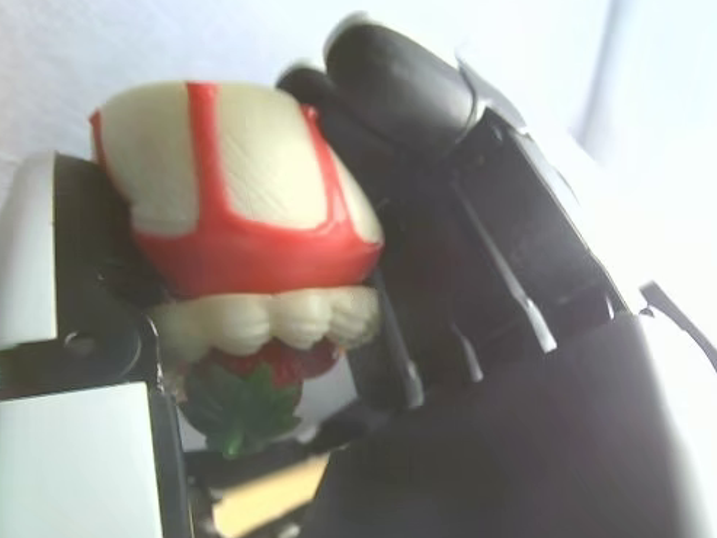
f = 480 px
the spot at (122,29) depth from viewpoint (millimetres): 193
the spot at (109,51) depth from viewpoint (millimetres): 196
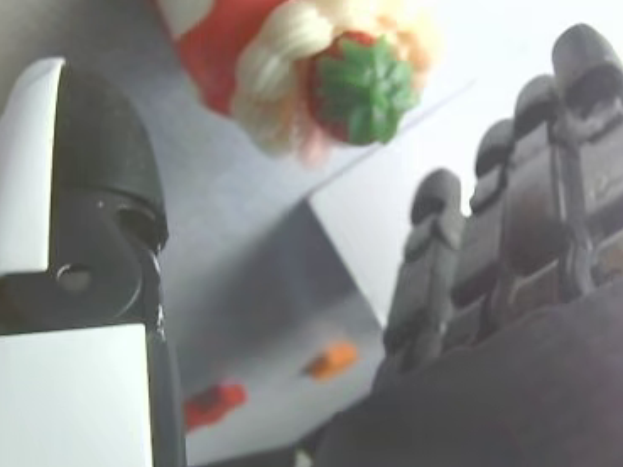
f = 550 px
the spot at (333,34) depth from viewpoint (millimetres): 123
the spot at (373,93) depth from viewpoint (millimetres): 118
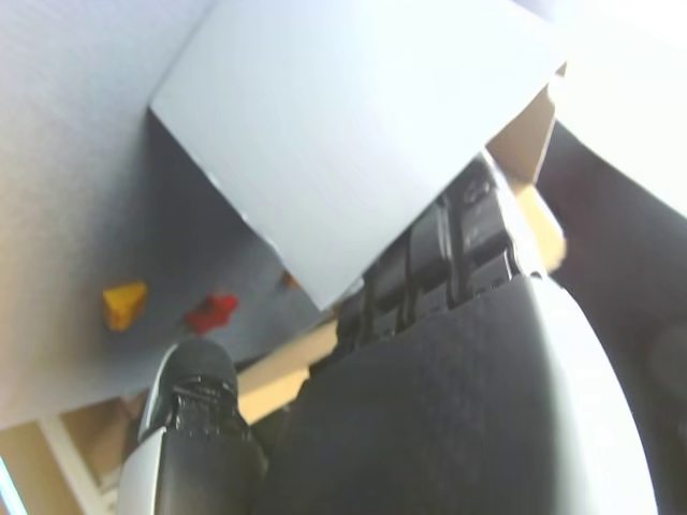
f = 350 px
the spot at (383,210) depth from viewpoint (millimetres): 147
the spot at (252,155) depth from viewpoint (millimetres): 173
